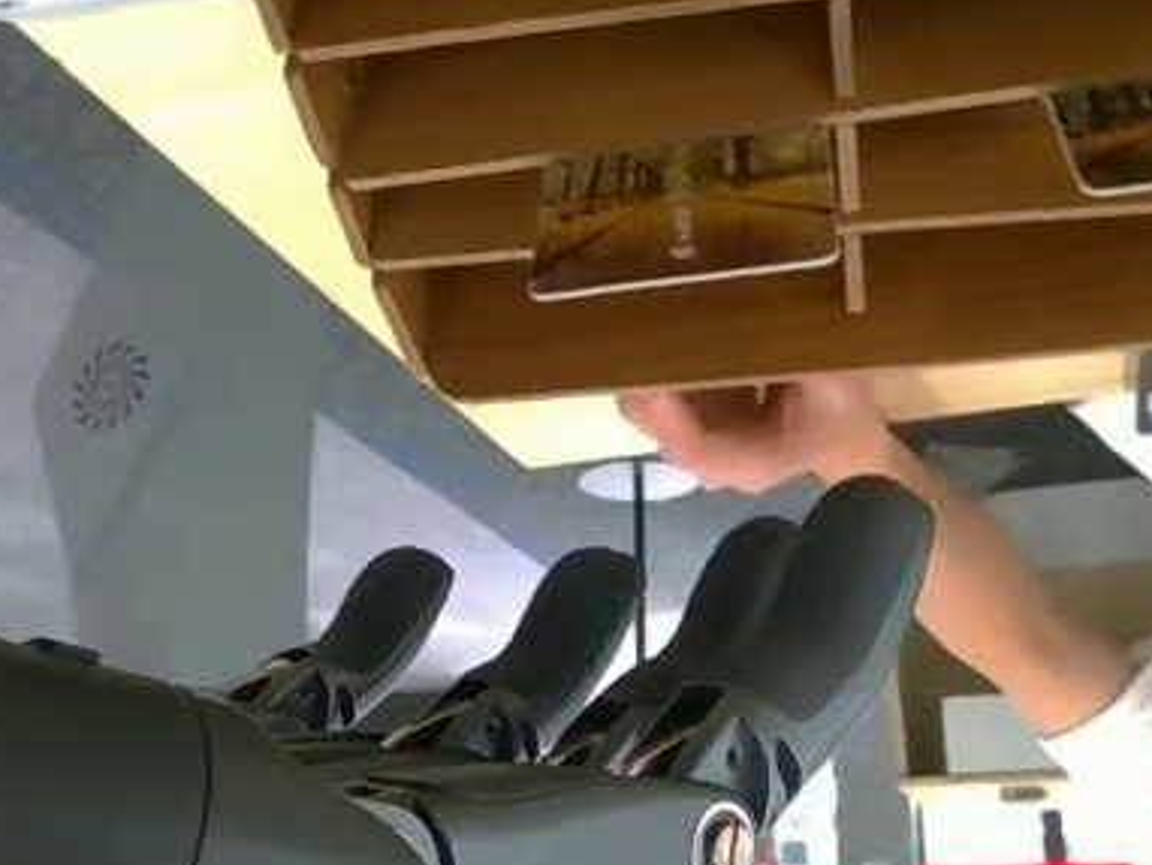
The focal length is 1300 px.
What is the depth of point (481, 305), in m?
0.275
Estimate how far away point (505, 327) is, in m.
0.274
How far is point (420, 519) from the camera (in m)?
3.369
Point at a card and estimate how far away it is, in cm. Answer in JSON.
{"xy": [686, 212], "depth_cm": 22.1}
